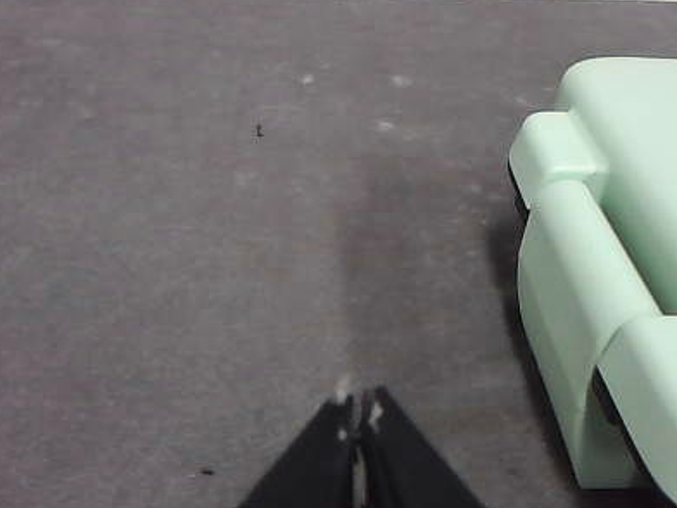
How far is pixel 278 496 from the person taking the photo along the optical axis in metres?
0.088

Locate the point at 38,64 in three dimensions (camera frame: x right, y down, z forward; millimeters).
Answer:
(-196, -124, 518)

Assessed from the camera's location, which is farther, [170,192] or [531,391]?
[170,192]

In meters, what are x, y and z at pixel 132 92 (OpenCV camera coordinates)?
(-0.128, -0.101, 0.490)

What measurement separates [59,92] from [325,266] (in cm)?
23.7

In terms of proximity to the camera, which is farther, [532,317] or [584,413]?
[532,317]

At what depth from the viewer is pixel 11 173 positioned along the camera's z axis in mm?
401

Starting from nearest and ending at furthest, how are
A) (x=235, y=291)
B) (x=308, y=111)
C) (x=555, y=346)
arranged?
(x=555, y=346) → (x=235, y=291) → (x=308, y=111)

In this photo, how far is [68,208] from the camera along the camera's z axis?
377mm

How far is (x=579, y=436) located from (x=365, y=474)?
0.148m

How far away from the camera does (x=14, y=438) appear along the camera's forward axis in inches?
10.39

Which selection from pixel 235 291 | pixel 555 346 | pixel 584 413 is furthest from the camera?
pixel 235 291

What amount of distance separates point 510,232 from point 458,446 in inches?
5.49

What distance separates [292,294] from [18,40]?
345 mm

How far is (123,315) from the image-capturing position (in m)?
0.315

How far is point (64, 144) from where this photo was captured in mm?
430

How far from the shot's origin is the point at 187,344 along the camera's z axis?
11.92 inches

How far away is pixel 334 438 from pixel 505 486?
6.69 inches

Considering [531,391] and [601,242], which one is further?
[531,391]

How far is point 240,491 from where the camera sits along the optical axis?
25.0cm

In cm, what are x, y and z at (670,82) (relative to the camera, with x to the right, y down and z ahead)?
(13.5, -7.0, 31.3)

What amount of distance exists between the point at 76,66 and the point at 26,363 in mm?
285

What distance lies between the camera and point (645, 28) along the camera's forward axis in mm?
629
